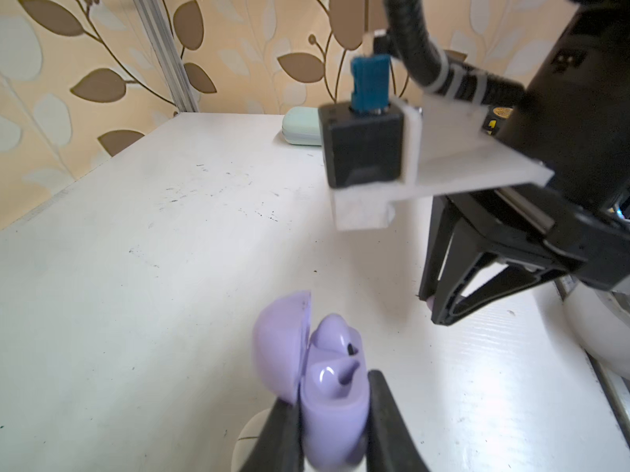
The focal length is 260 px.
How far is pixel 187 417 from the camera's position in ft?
0.685

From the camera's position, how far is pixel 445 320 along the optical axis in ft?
0.562

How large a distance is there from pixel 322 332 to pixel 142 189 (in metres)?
0.464

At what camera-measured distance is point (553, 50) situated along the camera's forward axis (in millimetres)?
106

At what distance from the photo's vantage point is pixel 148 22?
0.610m

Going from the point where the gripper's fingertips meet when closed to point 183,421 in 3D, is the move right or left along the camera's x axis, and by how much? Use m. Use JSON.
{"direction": "left", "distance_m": 0.105}

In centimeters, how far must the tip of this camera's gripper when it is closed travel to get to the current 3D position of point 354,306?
16.4

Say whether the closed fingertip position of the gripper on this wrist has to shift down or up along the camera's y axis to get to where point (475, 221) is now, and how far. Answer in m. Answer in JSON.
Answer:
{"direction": "up", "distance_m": 0.057}

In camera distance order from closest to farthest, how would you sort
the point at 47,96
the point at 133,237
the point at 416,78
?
the point at 416,78, the point at 133,237, the point at 47,96

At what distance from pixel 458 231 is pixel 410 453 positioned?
0.336 ft

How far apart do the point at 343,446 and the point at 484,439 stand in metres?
0.167

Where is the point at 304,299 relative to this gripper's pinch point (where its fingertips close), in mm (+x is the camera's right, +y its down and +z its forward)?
(-11, -29, 5)

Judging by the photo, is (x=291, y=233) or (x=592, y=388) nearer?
(x=592, y=388)

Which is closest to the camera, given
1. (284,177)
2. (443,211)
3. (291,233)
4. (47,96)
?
(443,211)

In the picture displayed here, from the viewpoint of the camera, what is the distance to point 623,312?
0.170 metres

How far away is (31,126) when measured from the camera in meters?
0.455

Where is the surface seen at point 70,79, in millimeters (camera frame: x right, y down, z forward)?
(-424, -257, 497)

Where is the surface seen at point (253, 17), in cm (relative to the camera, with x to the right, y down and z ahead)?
(-12.8, -43.8, 57.6)

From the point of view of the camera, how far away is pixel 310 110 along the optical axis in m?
0.482

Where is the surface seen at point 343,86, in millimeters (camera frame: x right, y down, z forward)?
(69, -325, 608)

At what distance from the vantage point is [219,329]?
0.844 feet

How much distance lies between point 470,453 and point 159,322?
0.280 metres

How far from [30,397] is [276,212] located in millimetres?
272

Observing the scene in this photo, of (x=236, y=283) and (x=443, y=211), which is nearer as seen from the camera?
(x=443, y=211)

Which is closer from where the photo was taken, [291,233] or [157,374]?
[157,374]

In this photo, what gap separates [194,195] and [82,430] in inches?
11.21

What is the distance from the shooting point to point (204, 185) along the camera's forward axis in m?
0.437
